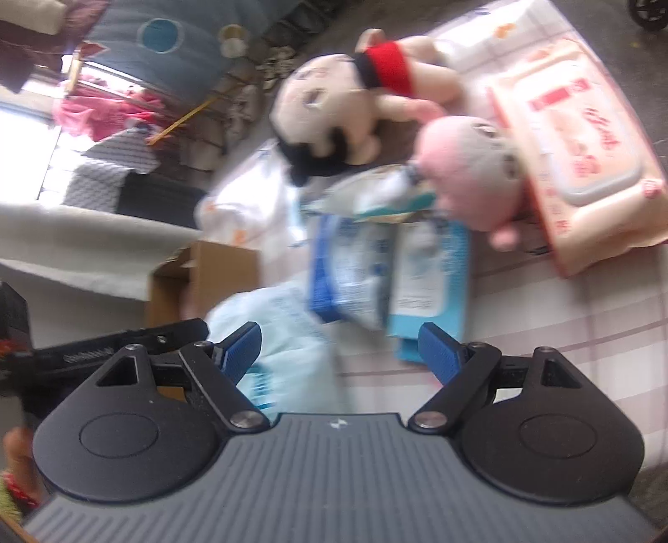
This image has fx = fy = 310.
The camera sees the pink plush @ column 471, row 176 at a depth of 21 cm.
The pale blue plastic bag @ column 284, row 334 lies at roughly 33 cm from the camera.
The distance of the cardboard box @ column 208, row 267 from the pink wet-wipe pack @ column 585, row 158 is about 47 cm.
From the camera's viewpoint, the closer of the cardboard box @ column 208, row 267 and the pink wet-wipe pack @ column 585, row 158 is the pink wet-wipe pack.
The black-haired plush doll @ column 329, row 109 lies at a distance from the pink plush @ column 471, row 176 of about 17 cm.
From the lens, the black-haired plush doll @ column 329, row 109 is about 30 cm away.
